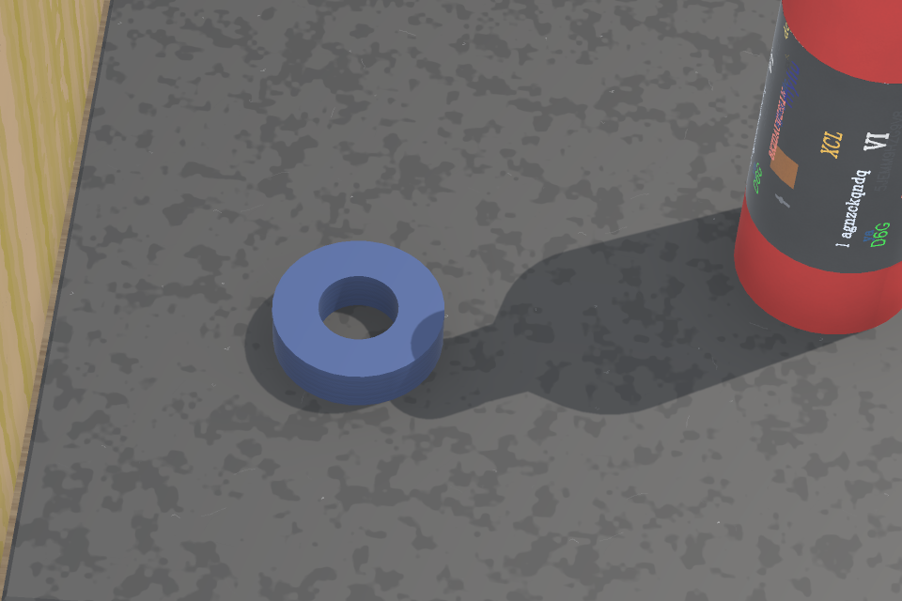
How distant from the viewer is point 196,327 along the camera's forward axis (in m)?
1.07

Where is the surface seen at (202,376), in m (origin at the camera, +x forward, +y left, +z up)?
(1.054, 0.099, -0.030)

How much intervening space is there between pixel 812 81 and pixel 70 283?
31.5cm

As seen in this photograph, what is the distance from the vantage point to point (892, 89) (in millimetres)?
962

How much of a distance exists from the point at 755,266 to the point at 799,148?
0.08 meters

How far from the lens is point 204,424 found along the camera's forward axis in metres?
1.04

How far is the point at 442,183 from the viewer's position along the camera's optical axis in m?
1.12

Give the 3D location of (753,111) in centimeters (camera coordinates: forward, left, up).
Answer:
(115.2, -13.1, 8.2)

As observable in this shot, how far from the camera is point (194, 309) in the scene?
1.07 metres

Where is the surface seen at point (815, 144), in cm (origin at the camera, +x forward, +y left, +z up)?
(99.7, -13.7, 5.9)

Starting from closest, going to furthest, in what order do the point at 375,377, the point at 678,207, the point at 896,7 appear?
the point at 896,7, the point at 375,377, the point at 678,207

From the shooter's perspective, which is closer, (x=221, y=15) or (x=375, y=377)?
(x=375, y=377)

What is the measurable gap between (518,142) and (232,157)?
0.12 meters

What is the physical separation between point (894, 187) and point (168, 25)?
34.5 cm

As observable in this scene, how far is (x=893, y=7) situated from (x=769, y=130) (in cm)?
10.2

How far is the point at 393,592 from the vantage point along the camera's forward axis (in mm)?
995

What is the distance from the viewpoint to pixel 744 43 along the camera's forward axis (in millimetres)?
1177

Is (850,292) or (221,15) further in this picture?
(221,15)

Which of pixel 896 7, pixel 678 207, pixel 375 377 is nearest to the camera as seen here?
pixel 896 7

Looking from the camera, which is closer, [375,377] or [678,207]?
[375,377]

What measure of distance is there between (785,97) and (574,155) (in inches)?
6.14

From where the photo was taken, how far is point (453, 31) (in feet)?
3.86

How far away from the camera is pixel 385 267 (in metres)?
1.07
